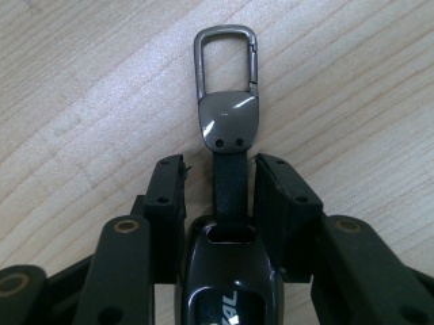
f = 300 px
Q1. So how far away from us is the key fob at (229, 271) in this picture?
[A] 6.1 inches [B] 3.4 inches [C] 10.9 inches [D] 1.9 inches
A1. B

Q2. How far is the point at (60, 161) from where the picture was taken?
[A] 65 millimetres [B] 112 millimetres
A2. B

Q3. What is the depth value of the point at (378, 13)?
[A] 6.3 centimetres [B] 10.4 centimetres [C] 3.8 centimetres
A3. B

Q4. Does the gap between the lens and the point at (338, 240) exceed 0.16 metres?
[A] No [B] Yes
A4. A

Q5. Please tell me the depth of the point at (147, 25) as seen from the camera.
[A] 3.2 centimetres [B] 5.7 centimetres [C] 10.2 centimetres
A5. C

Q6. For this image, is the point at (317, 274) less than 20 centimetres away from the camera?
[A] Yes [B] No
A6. A

